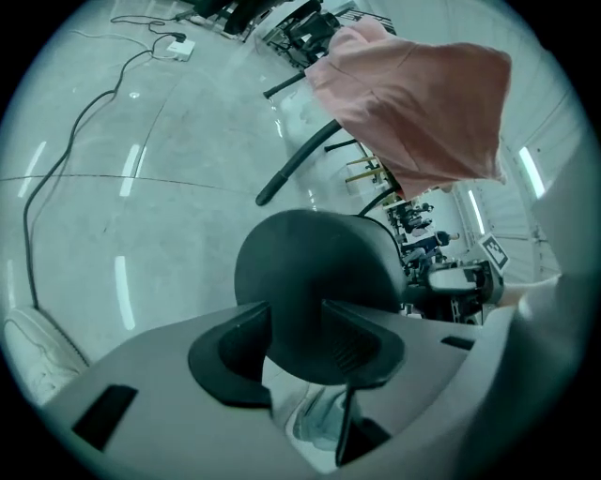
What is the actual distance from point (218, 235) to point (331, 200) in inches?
21.41

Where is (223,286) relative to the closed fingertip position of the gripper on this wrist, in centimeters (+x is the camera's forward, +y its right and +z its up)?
(10.6, -13.4, -3.1)

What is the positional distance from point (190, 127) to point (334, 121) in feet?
1.033

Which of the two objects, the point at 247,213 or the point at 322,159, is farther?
the point at 322,159

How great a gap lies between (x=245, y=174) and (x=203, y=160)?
0.332 ft

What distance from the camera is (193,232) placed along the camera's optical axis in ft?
0.665

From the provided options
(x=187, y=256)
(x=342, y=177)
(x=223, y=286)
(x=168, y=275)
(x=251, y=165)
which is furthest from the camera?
(x=342, y=177)

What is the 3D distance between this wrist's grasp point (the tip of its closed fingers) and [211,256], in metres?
0.187

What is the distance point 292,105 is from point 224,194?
0.840 meters

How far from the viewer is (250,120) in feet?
1.226

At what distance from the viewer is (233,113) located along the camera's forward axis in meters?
0.325

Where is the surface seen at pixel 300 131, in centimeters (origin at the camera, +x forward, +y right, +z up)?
(63.8, 1.1, 54.4)

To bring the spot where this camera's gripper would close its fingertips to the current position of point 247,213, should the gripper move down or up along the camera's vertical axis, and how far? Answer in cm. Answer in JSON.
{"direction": "up", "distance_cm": 10.3}

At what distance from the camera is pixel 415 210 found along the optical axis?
3.054m

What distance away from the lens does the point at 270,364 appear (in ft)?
0.730

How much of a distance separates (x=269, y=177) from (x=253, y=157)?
0.240 feet

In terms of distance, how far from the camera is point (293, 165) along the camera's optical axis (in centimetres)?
28.9

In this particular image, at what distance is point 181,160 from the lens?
204mm

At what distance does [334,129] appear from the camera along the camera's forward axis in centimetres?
25.1

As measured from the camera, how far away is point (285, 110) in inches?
23.42

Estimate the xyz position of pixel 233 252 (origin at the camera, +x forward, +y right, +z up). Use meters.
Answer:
(0.246, -0.120, -0.030)

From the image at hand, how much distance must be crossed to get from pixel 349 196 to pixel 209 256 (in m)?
0.915

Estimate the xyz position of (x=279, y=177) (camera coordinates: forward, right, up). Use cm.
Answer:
(29.8, -4.3, 13.0)

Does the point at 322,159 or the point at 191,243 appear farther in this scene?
the point at 322,159

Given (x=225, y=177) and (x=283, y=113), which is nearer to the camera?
(x=225, y=177)

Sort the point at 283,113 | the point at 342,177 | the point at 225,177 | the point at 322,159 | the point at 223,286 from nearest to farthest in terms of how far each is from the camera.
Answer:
the point at 223,286, the point at 225,177, the point at 283,113, the point at 322,159, the point at 342,177

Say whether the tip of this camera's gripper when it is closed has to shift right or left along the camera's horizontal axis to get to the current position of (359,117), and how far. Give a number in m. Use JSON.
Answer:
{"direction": "right", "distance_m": 0.111}
